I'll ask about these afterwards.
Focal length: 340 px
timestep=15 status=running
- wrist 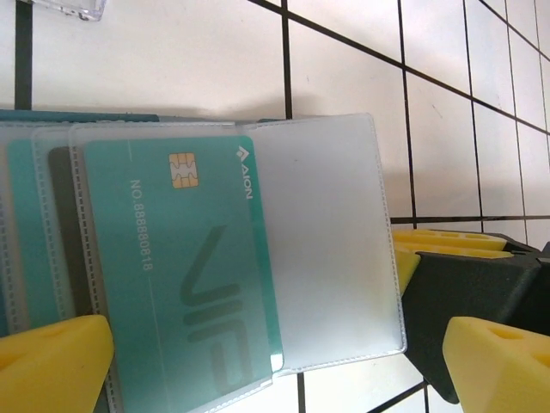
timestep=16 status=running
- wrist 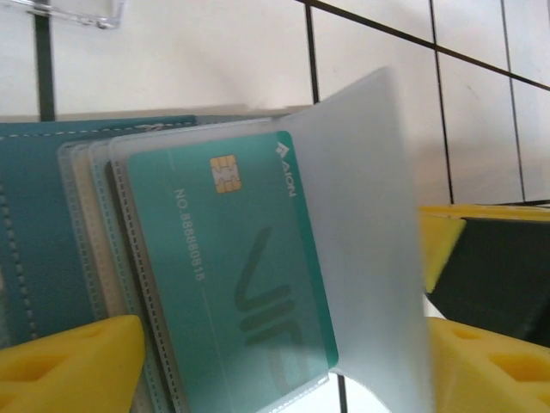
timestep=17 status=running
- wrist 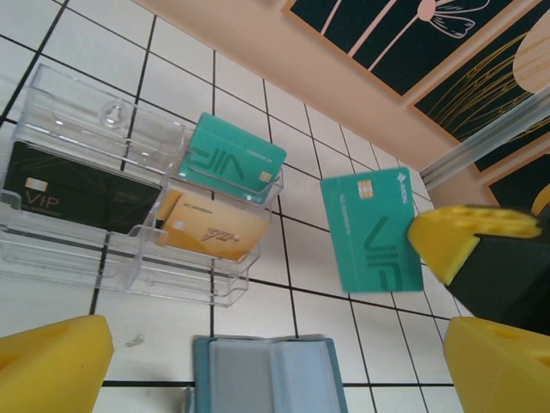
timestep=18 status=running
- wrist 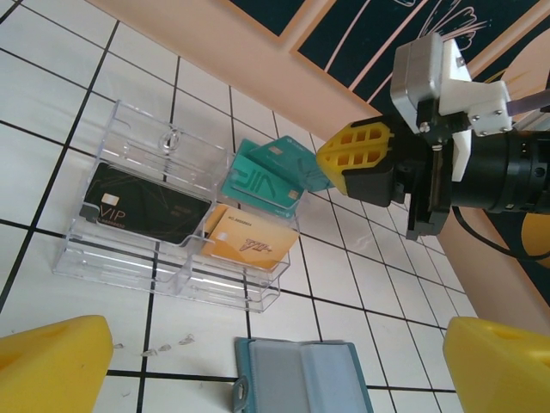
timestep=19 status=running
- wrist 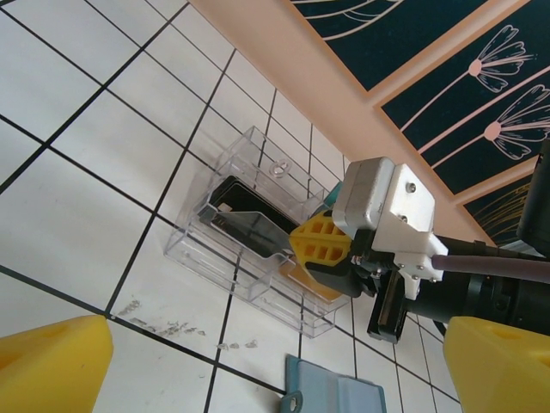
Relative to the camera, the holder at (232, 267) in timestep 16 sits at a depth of 10.9 centimetres.
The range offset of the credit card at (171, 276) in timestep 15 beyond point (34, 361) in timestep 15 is 3.3 centimetres.
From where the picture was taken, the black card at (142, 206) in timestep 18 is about 27.2 centimetres away.
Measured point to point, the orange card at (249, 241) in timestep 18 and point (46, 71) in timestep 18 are 28.9 centimetres apart.
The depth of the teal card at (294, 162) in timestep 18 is 31.3 centimetres.
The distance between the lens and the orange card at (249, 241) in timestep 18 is 32.7 centimetres.
